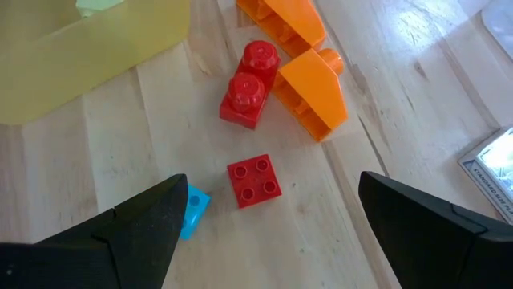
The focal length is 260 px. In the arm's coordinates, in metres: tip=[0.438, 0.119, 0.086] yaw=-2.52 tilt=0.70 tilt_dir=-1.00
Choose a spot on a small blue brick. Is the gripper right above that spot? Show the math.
Small blue brick: at (194, 210)
Where the gripper would land: (263, 209)
Offset right in the image ≈ -0.048 m
Offset up in the image ≈ -0.004 m
Image right, in the arm's axes = (cos(yaw), sin(yaw)) = (cos(-2.52), sin(-2.52)) = (-0.813, -0.582)
Image up, in the arm's axes = (-sin(yaw), cos(yaw)) = (0.582, -0.813)
Move = offset right × image right + offset up × image up = -0.048 × (-0.813, -0.582) + (-0.004) × (0.582, -0.813) = (0.037, 0.031) m
New position = tip + move = (0.438, 0.119) + (0.037, 0.031) = (0.475, 0.150) m
Distance to move = √(0.037² + 0.031²) = 0.048 m
Lined up (within 0.02 m)? 0.048 ≥ 0.02, so no
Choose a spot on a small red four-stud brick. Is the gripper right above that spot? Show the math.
Small red four-stud brick: at (252, 181)
Where the gripper would land: (263, 209)
Offset right in the image ≈ -0.009 m
Offset up in the image ≈ 0.018 m
Image right, in the arm's axes = (cos(yaw), sin(yaw)) = (cos(-2.52), sin(-2.52)) = (-0.813, -0.582)
Image up, in the arm's axes = (-sin(yaw), cos(yaw)) = (0.582, -0.813)
Move = offset right × image right + offset up × image up = -0.009 × (-0.813, -0.582) + 0.018 × (0.582, -0.813) = (0.018, -0.009) m
New position = tip + move = (0.438, 0.119) + (0.018, -0.009) = (0.456, 0.110) m
Distance to move = √(0.018² + (-0.009)²) = 0.02012 m
Lined up (within 0.02 m)? 0.02012 ≥ 0.02, so no
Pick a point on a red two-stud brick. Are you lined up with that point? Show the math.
Red two-stud brick: at (249, 84)
Where the gripper would land: (263, 209)
Offset right in the image ≈ -0.012 m
Offset up in the image ≈ 0.084 m
Image right, in the arm's axes = (cos(yaw), sin(yaw)) = (cos(-2.52), sin(-2.52)) = (-0.813, -0.582)
Image up, in the arm's axes = (-sin(yaw), cos(yaw)) = (0.582, -0.813)
Move = offset right × image right + offset up × image up = -0.012 × (-0.813, -0.582) + 0.084 × (0.582, -0.813) = (0.059, -0.061) m
New position = tip + move = (0.438, 0.119) + (0.059, -0.061) = (0.497, 0.058) m
Distance to move = √(0.059² + (-0.061)²) = 0.085 m
Lined up (within 0.02 m)? 0.085 ≥ 0.02, so no
